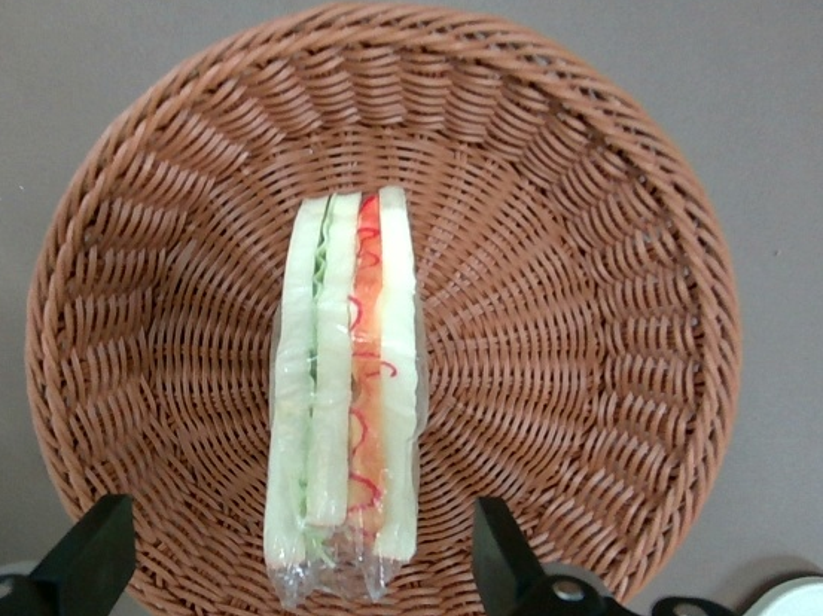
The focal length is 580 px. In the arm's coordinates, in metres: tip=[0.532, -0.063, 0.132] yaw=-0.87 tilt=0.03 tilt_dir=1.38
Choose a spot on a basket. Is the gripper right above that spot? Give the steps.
Basket: at (579, 304)
Going straight down, the gripper lands at: (310, 491)
Gap right in the picture ≈ 0.119 m
Gap up in the picture ≈ 0.043 m
Picture right, in the arm's axes = (cos(yaw), sin(yaw)) = (cos(-0.87), sin(-0.87)) = (0.645, -0.764)
Picture up, in the arm's axes = (-sin(yaw), cos(yaw)) = (0.764, 0.645)
Move = gap right × picture right + gap up × picture up = 0.119 × (0.645, -0.764) + 0.043 × (0.764, 0.645) = (0.110, -0.063) m
Goal = tip + move = (0.532, -0.063) + (0.110, -0.063) = (0.642, -0.126) m
Distance to move = √(0.110² + (-0.063)²) = 0.127 m
Lined up (within 0.02 m)? 0.127 ≥ 0.02, so no
